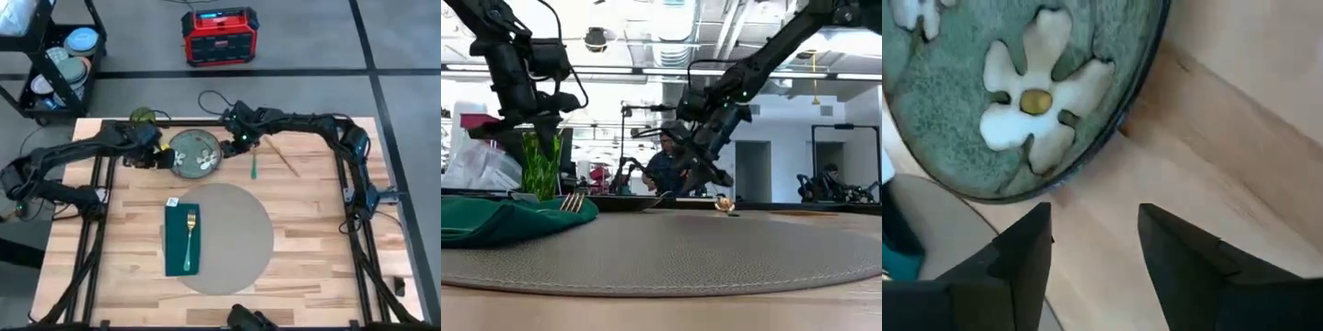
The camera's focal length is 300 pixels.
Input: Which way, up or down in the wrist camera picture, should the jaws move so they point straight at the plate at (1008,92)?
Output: up
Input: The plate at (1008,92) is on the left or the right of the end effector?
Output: left
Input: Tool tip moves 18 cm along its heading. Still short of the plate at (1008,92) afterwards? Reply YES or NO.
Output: NO
